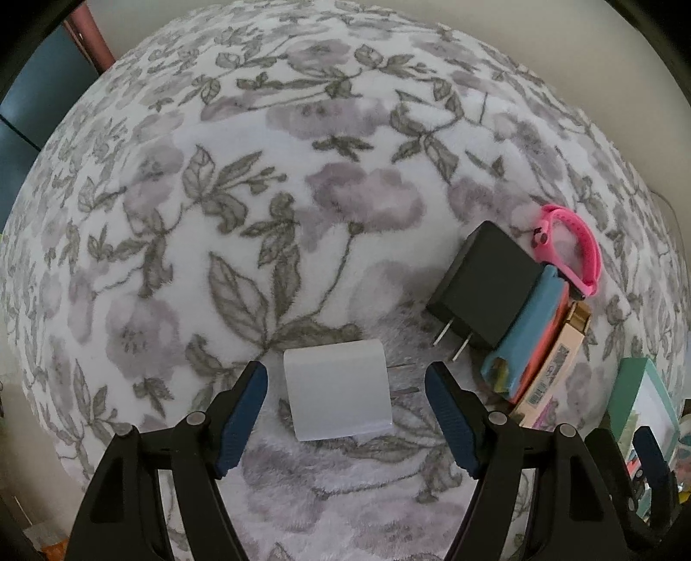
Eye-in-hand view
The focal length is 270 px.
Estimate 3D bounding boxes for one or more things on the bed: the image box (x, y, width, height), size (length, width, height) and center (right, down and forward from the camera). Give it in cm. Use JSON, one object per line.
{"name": "black power adapter", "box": [426, 221, 117, 139], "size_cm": [6.0, 4.2, 3.0], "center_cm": [6.6, 0.6, 12.2]}

